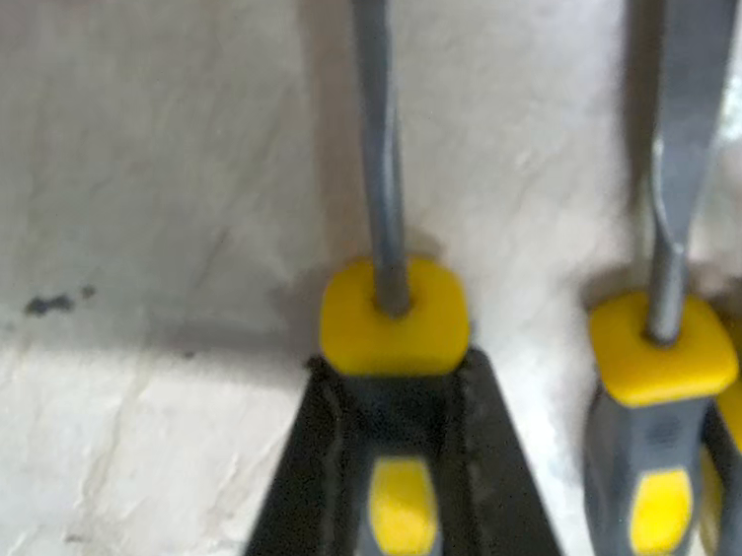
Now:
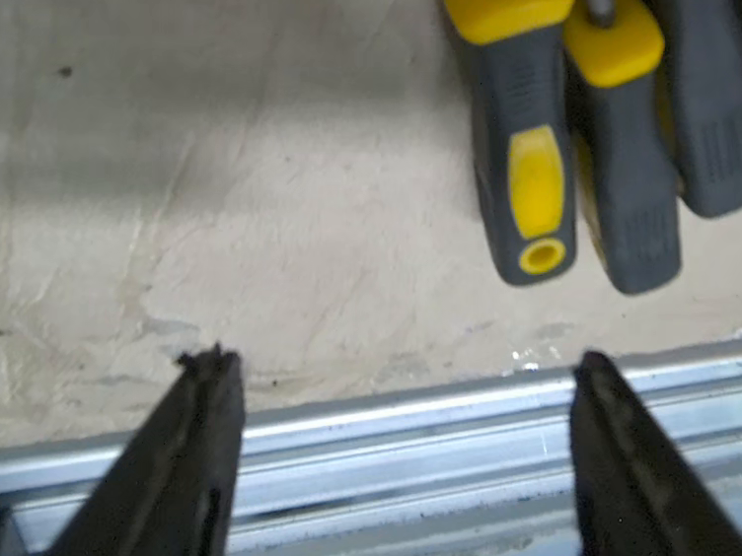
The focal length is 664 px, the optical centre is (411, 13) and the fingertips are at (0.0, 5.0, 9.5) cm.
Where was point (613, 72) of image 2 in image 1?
out of view
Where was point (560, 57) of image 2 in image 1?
[708, 411]
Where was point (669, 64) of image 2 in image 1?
out of view
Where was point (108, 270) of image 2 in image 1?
[194, 500]
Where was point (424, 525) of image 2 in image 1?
out of view
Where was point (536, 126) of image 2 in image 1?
[670, 467]
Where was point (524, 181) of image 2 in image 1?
[647, 513]
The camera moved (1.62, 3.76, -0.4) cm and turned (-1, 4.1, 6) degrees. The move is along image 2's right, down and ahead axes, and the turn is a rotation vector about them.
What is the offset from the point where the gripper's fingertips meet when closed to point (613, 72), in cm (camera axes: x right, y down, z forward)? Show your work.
Same point in image 1: out of view, so can't triangulate
Depth by eye: about 9.0 cm
Right of the camera = (x - centre x) * depth / focal length = (613 - 411) * 9.0 / 664 = 2.7 cm
Down from the camera = (y - centre y) * depth / focal length = (72 - 13) * 9.0 / 664 = 0.8 cm
Offset = (right, down, depth) - fingertips = (2.7, 0.8, 9.0) - (0.0, 5.0, 9.5) = (2.7, -4.2, -0.5) cm
Is that point where the fingertips would close? no
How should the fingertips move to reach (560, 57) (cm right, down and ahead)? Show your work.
Same point in image 1: (708, 411)
Lens distortion: small
With the camera's turn undone = (708, 411) rotated by (1, -4.1, -6) degrees = (687, 354)
Disparity in y = 354 - 57 = 297 px
Pixels from centre = 354 - 13 = 341 px
Depth = (focal length * move down - pixels from centre * move ahead) / disparity = (664 * 3.76 - 341 * (-0.4)) / 297 = (2496.64 - (-136.4)) / 297 = 2633.04 / 297 = 8.9 cm
Right of the camera = (x - centre x) * depth / focal length = (560 - 411) * 8.9 / 664 = 2.0 cm
Down from the camera = (y - centre y) * depth / focal length = (57 - 13) * 8.9 / 664 = 0.6 cm
Offset = (right, down, depth) - fingertips = (2.0, 0.6, 8.9) - (0.0, 5.0, 9.5) = (2.0, -4.4, -0.6) cm
Is that point where the fingertips would close? no
